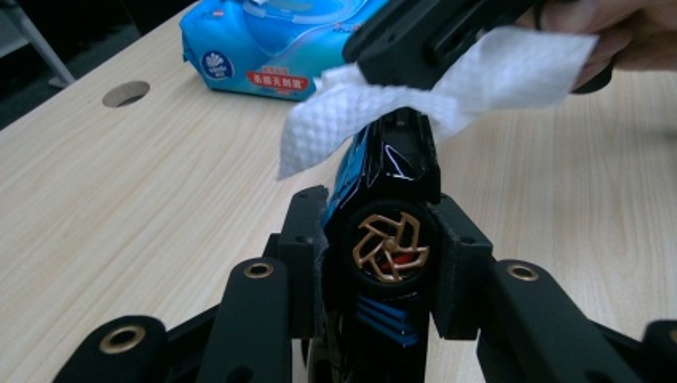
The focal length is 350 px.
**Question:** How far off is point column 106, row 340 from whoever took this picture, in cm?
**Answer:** 5.4

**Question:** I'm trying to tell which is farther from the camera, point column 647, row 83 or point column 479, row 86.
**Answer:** point column 647, row 83

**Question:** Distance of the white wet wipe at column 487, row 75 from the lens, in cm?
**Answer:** 10.7

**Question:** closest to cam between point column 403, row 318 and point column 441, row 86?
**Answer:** point column 403, row 318

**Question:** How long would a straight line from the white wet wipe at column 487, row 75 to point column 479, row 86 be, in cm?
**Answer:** 0.4

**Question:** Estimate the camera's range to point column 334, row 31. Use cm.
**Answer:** 27.5

